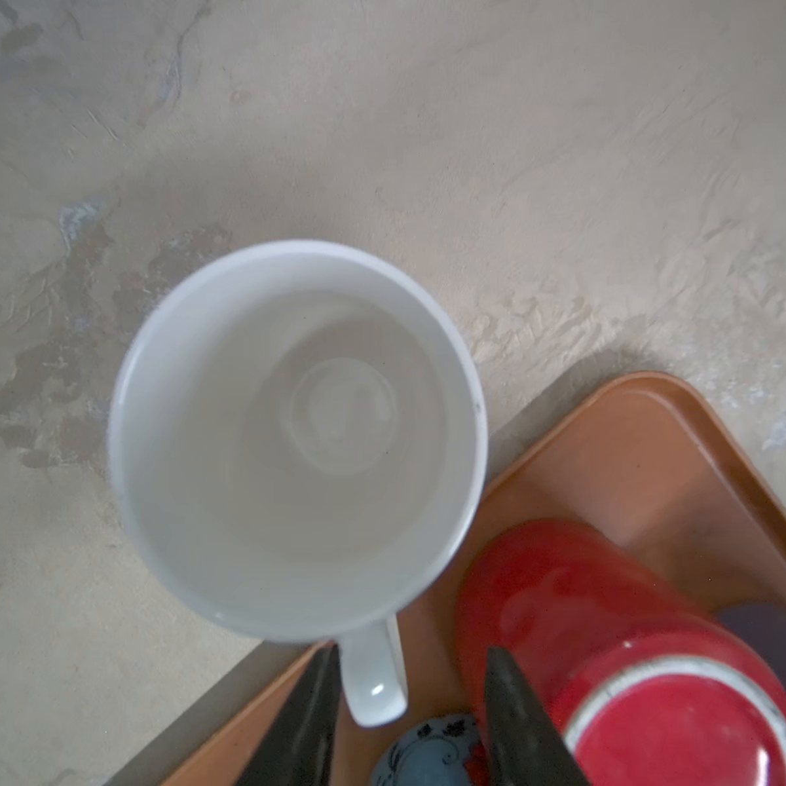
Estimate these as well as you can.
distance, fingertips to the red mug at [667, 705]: 3.0 in.
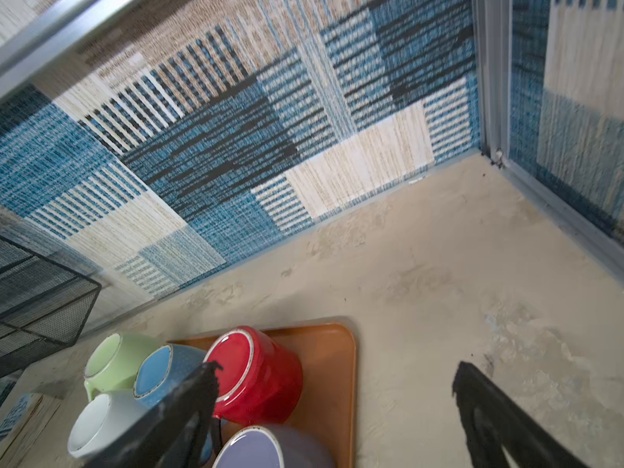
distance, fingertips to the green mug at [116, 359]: 15.2 in.
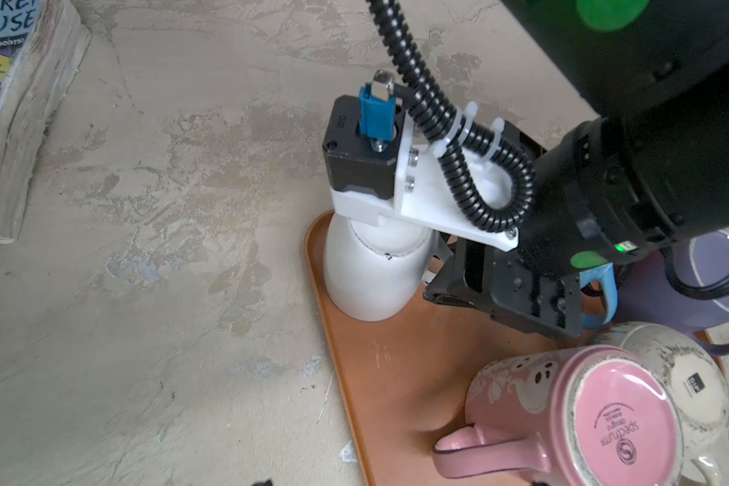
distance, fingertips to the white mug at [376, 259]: 4.9 in.
